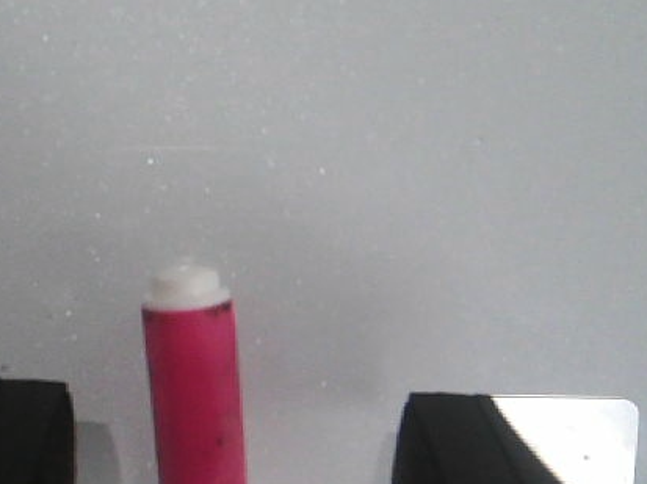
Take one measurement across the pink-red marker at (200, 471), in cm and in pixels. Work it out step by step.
True size ≈ 1.6 cm
Edges: (159, 475), (246, 468)
Size in pixels = sqrt((246 - 159)^2 + (475 - 468)^2) = 87 px
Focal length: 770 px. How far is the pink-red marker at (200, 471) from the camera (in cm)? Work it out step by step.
Depth = focal length * true size / size in pixels = 770 * 1.6 / 87 = 14.2 cm
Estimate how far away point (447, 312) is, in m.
0.144
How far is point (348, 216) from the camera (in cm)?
14.2
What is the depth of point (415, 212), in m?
0.142
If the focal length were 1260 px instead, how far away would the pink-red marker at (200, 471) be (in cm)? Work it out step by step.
Depth = focal length * true size / size in pixels = 1260 * 1.6 / 87 = 23.2 cm
